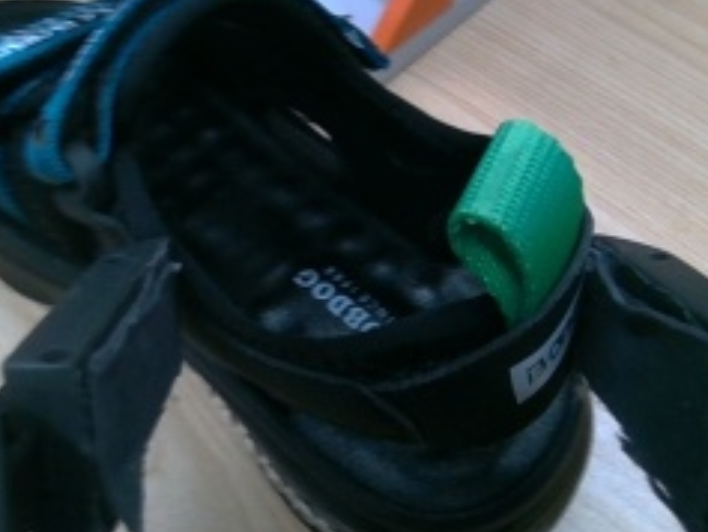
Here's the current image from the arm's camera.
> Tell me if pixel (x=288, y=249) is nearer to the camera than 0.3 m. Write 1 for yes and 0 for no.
1
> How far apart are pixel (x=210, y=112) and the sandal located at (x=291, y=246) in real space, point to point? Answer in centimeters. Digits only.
4.1
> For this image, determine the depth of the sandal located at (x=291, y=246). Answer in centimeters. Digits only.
12.9
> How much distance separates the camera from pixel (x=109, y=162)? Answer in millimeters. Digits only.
111
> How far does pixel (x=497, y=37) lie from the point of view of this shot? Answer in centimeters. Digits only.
22.9
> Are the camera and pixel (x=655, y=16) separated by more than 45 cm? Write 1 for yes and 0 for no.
0
